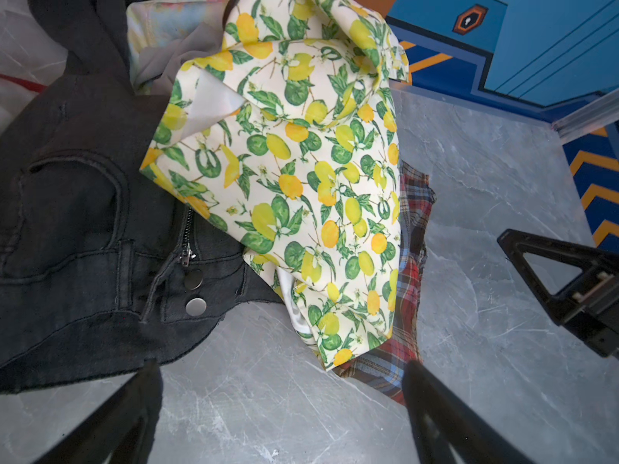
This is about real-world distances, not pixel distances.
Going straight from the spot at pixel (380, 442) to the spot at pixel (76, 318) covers 35 centimeters.
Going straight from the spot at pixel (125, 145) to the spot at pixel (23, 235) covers 7 centimeters.
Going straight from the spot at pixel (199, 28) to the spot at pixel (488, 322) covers 56 centimeters.
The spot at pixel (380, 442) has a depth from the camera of 33 centimeters.
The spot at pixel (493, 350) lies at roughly 43 centimeters from the camera.
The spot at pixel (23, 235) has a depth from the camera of 13 centimeters.
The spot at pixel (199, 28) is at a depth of 27 centimeters.
